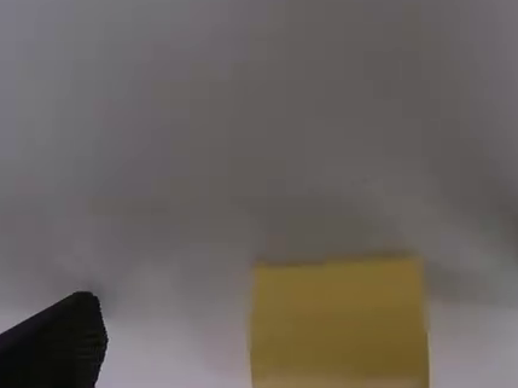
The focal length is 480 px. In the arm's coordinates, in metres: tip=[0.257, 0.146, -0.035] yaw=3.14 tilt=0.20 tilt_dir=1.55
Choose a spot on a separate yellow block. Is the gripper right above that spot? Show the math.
Separate yellow block: pixel (339, 333)
Going straight down, the gripper lands at: (329, 317)
Offset right in the image ≈ 0.002 m
Offset up in the image ≈ 0.003 m
Image right, in the arm's axes = (cos(yaw), sin(yaw)) = (cos(3.14), sin(3.14)) = (-1.000, 0.002)
Image up, in the arm's axes = (-sin(yaw), cos(yaw)) = (-0.002, -1.000)
Move = offset right × image right + offset up × image up = 0.002 × (-1.000, 0.002) + 0.003 × (-0.002, -1.000) = (-0.002, -0.003) m
Target = tip + move = (0.257, 0.146) + (-0.002, -0.003) = (0.255, 0.143) m
Length of the move = √((-0.002)² + (-0.003)²) = 0.004 m
Lined up (within 0.02 m)? 0.004 < 0.02, so yes
